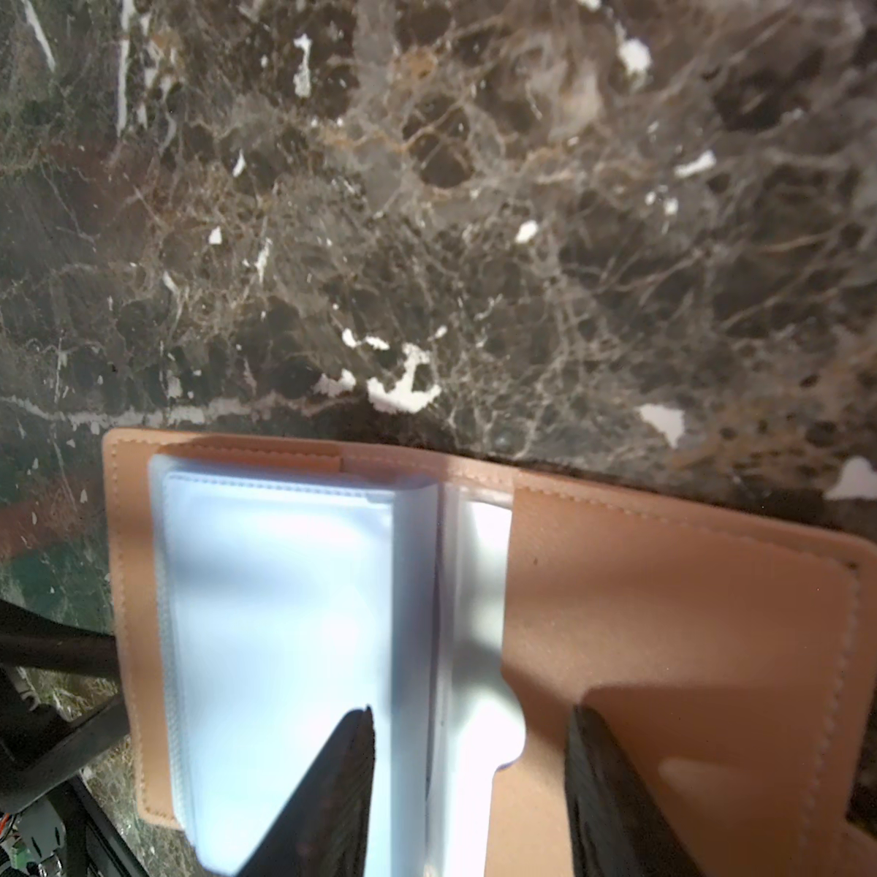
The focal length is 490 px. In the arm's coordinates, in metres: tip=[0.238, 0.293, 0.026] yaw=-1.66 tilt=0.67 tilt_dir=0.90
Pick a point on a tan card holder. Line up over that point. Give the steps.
Tan card holder: at (701, 619)
Going straight down, the gripper lands at: (495, 702)
Gap right in the image ≈ 0.038 m
Gap up in the image ≈ 0.027 m
Image right, in the arm's axes = (cos(yaw), sin(yaw)) = (cos(-1.66), sin(-1.66)) = (-0.089, -0.996)
Image up, in the arm's axes = (-sin(yaw), cos(yaw)) = (0.996, -0.089)
Move = gap right · image right + gap up · image up = 0.038 · (-0.089, -0.996) + 0.027 · (0.996, -0.089) = (0.024, -0.040) m
New position = tip + move = (0.238, 0.293) + (0.024, -0.040) = (0.262, 0.253) m
Distance to move = √(0.024² + (-0.040)²) = 0.047 m
Lined up before moving (within 0.02 m)? 0.047 ≥ 0.02, so no
